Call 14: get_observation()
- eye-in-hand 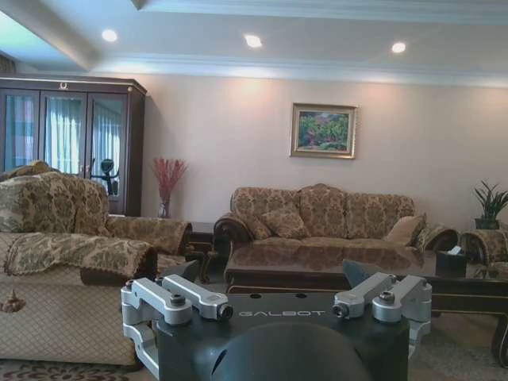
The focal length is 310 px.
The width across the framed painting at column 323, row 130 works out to 0.77 m.
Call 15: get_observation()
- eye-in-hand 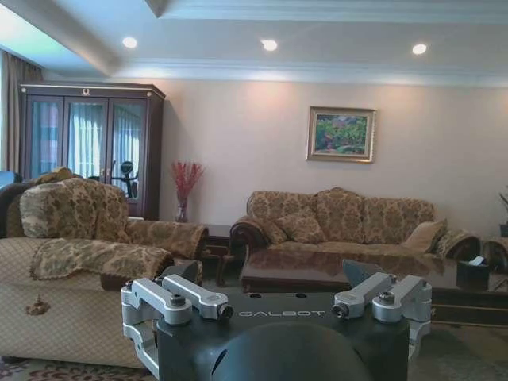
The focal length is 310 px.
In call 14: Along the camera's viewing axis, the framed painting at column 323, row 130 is 3.82 m out.
